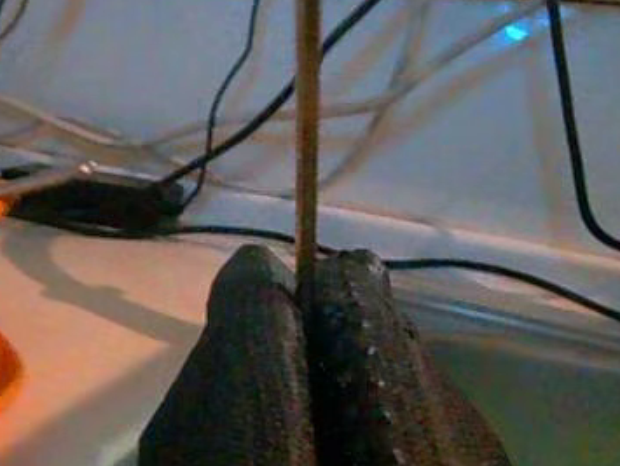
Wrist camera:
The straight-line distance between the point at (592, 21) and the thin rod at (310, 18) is 424 millimeters.
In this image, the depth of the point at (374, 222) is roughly 507 millimeters.
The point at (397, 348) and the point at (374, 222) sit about 437 millimeters from each other.
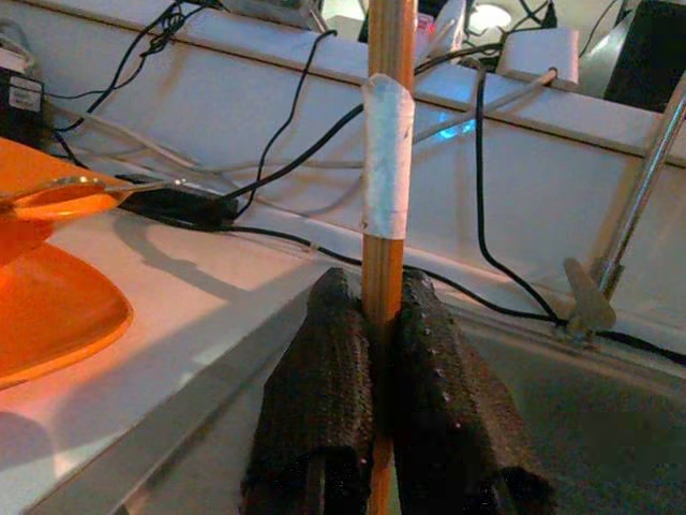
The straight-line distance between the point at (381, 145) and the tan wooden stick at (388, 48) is 16 millimeters.
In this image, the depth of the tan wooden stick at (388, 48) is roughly 73 millimeters.
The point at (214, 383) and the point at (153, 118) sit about 442 millimeters from each other.
